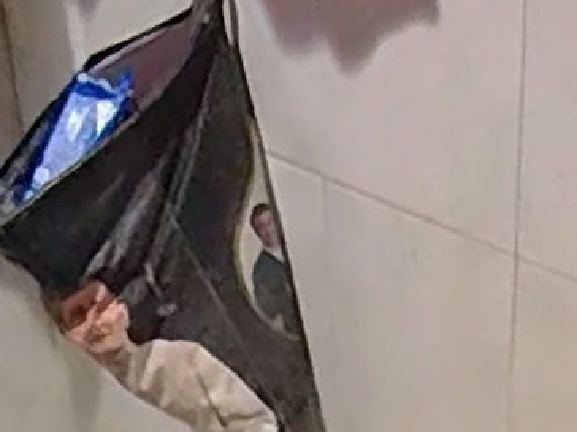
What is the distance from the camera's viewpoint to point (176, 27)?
2.719 ft

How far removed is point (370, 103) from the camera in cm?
74.6

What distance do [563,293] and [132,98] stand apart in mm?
372

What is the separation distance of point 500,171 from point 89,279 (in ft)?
1.070

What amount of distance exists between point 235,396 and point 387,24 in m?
0.333

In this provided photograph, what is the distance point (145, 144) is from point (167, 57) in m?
0.071

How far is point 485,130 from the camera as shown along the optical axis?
660mm

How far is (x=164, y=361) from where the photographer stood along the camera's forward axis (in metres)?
0.846

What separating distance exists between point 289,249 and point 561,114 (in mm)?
325

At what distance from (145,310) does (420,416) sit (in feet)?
0.758

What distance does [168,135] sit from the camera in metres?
0.829

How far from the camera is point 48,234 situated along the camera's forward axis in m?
0.803

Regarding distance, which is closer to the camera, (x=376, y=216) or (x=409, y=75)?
(x=409, y=75)

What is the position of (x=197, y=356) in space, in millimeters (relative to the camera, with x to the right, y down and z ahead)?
(-73, 113, 845)

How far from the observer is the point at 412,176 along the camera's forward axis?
2.397ft

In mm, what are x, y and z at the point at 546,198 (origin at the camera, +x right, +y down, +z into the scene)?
(158, -11, 632)

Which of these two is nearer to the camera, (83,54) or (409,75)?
(409,75)

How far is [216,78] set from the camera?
2.754ft

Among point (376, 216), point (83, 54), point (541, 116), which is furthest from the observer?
point (83, 54)

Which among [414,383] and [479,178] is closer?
[479,178]

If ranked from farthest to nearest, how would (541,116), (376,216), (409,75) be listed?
(376,216), (409,75), (541,116)

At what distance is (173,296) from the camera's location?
32.92 inches

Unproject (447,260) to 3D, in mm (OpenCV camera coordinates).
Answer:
(112, 31, 726)
